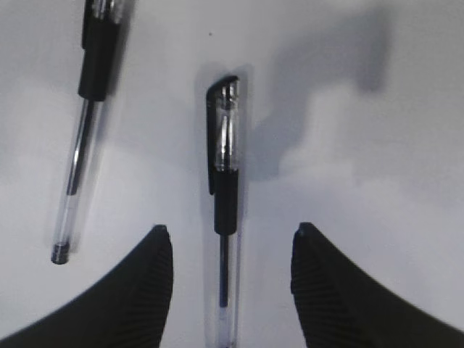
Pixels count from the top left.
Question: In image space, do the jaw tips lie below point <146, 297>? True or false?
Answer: false

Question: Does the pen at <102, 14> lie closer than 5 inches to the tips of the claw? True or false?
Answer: true

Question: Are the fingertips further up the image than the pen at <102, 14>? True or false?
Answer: false

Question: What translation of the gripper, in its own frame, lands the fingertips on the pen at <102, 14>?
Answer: left: 1.7 inches, up: 2.7 inches, forward: 1.5 inches

